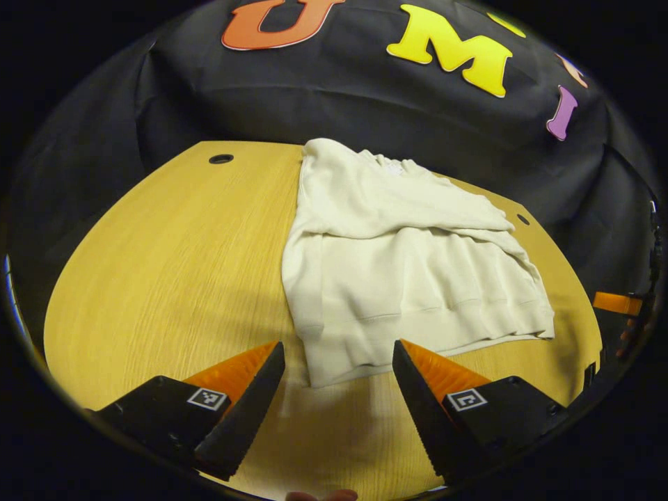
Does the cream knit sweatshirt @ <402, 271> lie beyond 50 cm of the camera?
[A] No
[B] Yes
[A] No

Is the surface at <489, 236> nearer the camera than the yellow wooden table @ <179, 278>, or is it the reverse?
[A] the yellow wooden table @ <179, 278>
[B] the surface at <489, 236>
[A] the yellow wooden table @ <179, 278>

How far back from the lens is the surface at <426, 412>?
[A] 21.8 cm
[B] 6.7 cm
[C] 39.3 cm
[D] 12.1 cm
[B] 6.7 cm

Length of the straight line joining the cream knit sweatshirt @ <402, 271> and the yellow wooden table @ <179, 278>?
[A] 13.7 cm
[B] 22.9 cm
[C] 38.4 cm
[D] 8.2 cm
[B] 22.9 cm

